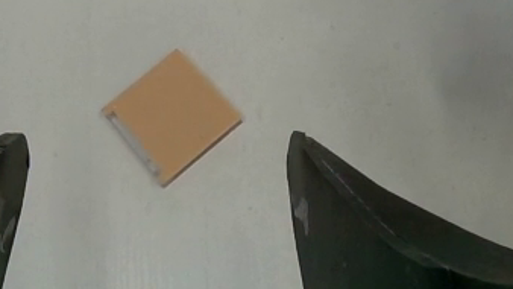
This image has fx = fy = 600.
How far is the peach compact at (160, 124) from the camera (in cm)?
39.2
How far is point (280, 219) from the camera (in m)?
0.364
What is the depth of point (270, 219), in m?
0.365
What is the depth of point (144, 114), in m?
0.397
